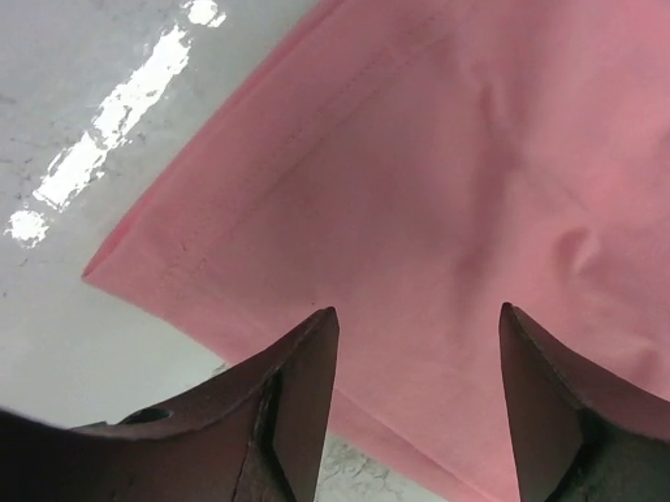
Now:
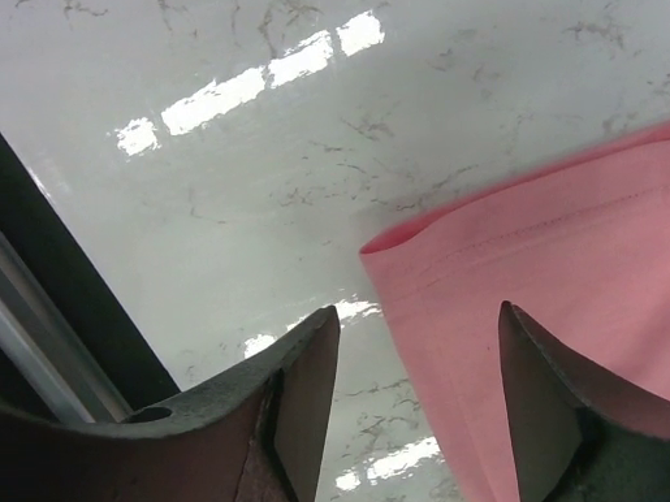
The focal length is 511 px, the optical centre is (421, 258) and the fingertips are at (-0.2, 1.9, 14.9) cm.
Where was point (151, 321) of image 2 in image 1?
out of view
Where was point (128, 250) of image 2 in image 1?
out of view
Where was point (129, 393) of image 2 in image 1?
out of view
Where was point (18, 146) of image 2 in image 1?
out of view
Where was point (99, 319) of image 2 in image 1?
out of view
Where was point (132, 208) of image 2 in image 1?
out of view
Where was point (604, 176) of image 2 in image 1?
[323, 55]
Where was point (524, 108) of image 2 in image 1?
out of view
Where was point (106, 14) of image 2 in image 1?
out of view
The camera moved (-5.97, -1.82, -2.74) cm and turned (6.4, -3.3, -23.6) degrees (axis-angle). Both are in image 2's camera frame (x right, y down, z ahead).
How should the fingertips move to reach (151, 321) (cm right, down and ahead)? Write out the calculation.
Same point in image 1: out of view, so can't triangulate
Estimated depth: about 17.3 cm
Right of the camera = (x - centre x) * depth / focal length = (151 - 421) * 17.3 / 511 = -9.1 cm
Down from the camera = (y - centre y) * depth / focal length = (321 - 258) * 17.3 / 511 = 2.1 cm
From the fingertips = (right, down, depth) - fingertips = (-9.1, 2.1, 17.3) - (-0.2, 1.9, 14.9) = (-8.9, 0.2, 2.4) cm
Would the fingertips close on that exact spot? no
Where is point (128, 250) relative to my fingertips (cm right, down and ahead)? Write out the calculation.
Same point in image 1: out of view, so can't triangulate
Estimated depth: about 16.4 cm
Right of the camera = (x - centre x) * depth / focal length = (128 - 421) * 16.4 / 511 = -9.4 cm
Down from the camera = (y - centre y) * depth / focal length = (250 - 258) * 16.4 / 511 = -0.3 cm
From the fingertips = (right, down, depth) - fingertips = (-9.4, -0.3, 16.4) - (-0.2, 1.9, 14.9) = (-9.2, -2.2, 1.5) cm
Would the fingertips close on that exact spot? no
